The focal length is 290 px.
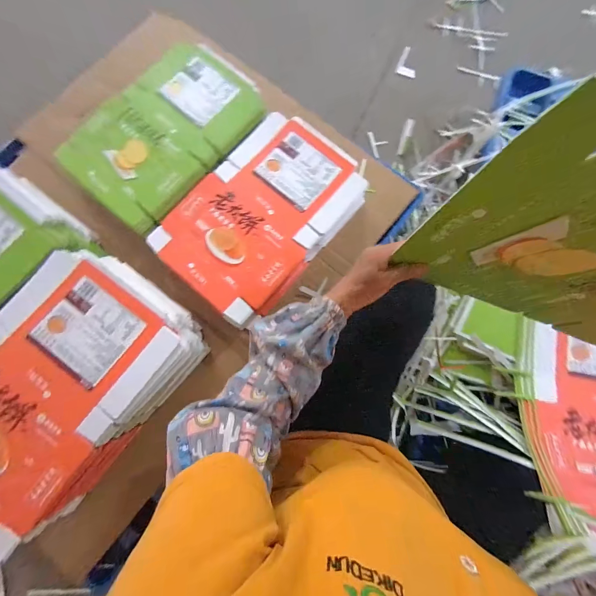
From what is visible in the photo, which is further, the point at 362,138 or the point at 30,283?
the point at 362,138

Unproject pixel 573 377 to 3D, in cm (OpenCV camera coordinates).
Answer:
(56.8, 16.4, 60.1)

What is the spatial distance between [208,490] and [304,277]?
56.7 centimetres

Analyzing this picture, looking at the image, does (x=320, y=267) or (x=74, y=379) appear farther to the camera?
(x=320, y=267)

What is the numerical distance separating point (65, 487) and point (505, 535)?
0.80 meters

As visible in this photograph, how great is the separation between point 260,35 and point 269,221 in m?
0.87

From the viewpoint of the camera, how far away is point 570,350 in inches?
24.20

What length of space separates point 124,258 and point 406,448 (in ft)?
2.86

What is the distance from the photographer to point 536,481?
0.52 m

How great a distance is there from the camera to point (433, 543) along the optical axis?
0.23m

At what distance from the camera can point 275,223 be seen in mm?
660

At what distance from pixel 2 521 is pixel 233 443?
1.789ft

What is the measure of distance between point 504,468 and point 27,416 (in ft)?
2.86

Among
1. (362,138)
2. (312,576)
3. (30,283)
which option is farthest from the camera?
(362,138)

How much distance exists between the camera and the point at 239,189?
0.68 meters

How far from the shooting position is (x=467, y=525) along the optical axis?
576 millimetres

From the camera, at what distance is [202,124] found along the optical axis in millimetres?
716

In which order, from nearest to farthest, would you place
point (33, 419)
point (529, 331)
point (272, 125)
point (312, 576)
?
point (312, 576), point (33, 419), point (529, 331), point (272, 125)

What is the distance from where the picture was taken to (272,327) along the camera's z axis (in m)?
0.38

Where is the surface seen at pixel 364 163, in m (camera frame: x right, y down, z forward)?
(0.179, -0.361, 0.783)

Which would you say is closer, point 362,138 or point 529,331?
point 529,331

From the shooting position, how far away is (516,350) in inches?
24.73

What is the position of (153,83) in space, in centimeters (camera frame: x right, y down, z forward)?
(-36.3, -54.0, 73.2)
